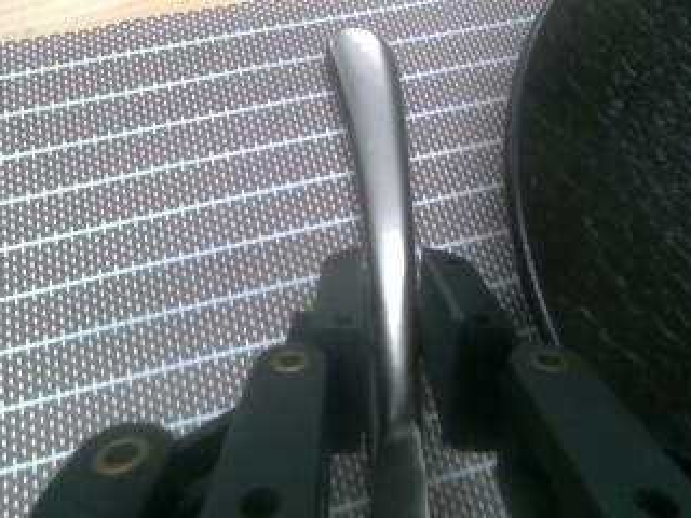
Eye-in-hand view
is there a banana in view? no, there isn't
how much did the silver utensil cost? can't tell from the photo
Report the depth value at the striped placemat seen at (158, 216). 11.7 centimetres
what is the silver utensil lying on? a striped woven placemat
